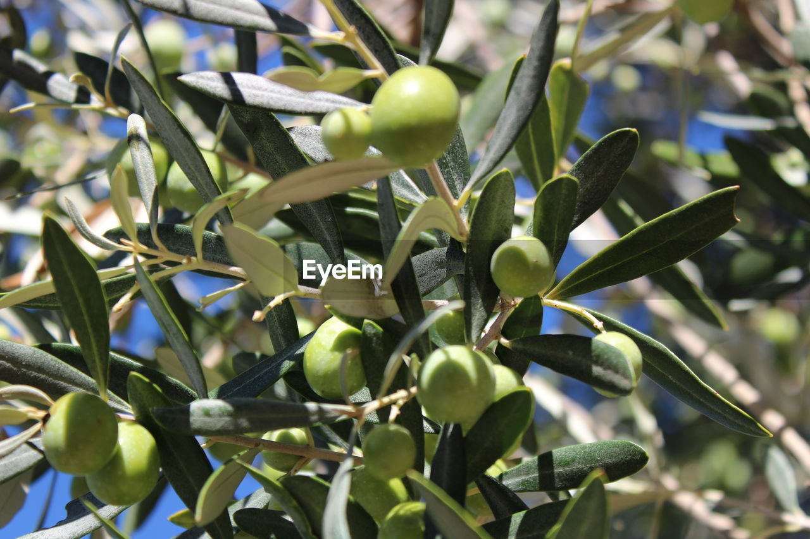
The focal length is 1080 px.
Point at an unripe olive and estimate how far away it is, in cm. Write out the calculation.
Location: (415, 115)
Edges: (397, 164), (431, 67)
Size in the image = sqrt((431 - 397)^2 + (164 - 67)^2) = 103 px
Actual size: about 2.0 cm
Distance from the camera = focal length * actual size / size in the image = 1080 * 2.0 / 103 = 21.0 cm
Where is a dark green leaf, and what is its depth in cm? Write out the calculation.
Location: (683, 380)
Edges: (586, 309), (770, 435)
Size in the image = sqrt((770 - 586)^2 + (435 - 309)^2) = 223 px
Actual size: about 5.3 cm
Distance from the camera = focal length * actual size / size in the image = 1080 * 5.3 / 223 = 25.7 cm
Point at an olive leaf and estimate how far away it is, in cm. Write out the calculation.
Location: (654, 245)
Edges: (547, 297), (739, 189)
Size in the image = sqrt((739 - 547)^2 + (297 - 189)^2) = 220 px
Actual size: about 5.0 cm
Distance from the camera = focal length * actual size / size in the image = 1080 * 5.0 / 220 = 24.5 cm
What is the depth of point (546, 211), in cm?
24.2
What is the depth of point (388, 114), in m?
0.204
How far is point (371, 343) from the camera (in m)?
0.240
